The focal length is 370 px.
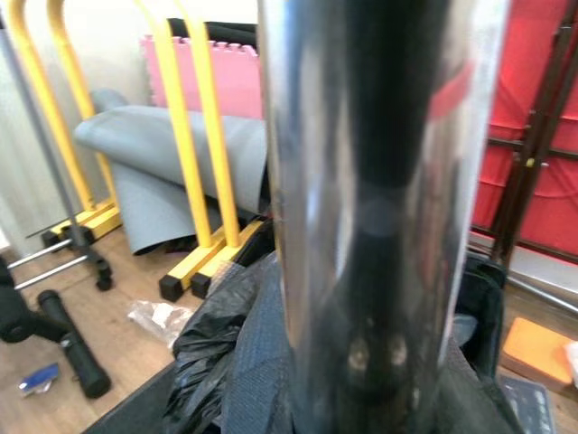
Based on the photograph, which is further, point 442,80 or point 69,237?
point 69,237

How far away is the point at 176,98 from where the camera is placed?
0.85m

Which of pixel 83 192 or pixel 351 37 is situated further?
pixel 83 192

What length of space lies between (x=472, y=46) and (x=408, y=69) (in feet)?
0.07

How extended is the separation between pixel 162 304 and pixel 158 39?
2.003 ft

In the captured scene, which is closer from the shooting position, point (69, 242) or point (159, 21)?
point (159, 21)

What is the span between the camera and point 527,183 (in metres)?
0.70

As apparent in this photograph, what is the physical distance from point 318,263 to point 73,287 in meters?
1.13

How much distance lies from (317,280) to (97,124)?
1.13m

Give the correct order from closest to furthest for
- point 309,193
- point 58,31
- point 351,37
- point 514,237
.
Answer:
point 351,37 → point 309,193 → point 514,237 → point 58,31

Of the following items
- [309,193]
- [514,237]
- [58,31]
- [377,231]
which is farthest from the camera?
[58,31]

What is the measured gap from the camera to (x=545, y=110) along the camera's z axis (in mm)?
654

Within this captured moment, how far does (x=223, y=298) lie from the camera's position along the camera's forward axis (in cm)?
65.5

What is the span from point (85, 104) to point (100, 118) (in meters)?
0.08

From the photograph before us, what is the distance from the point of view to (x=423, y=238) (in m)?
0.09

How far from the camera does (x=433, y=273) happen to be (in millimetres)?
95

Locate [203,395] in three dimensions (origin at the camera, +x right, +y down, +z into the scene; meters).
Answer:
(-0.129, 0.271, 0.547)

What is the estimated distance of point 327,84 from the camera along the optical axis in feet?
0.33

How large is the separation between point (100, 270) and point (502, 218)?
39.01 inches

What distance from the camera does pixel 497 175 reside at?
2.582ft

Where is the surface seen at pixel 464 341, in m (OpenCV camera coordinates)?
(0.283, 0.207, 0.594)

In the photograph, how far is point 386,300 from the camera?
9.7cm

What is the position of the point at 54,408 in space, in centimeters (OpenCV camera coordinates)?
(-48.4, 39.9, 75.5)
